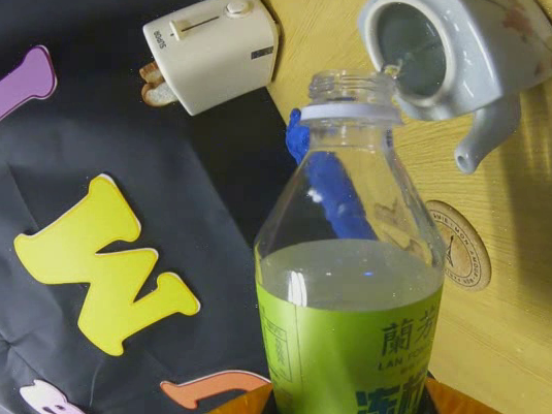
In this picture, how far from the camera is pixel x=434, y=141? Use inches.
Around 10.0 in.
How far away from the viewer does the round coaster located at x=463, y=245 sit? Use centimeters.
Around 28.6 cm.
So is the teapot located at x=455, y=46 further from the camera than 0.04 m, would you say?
Yes.
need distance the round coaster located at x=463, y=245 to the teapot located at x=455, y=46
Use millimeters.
Around 258 mm.
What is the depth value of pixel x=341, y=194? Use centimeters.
Around 9.0 cm.
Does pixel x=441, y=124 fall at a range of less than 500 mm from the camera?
Yes.
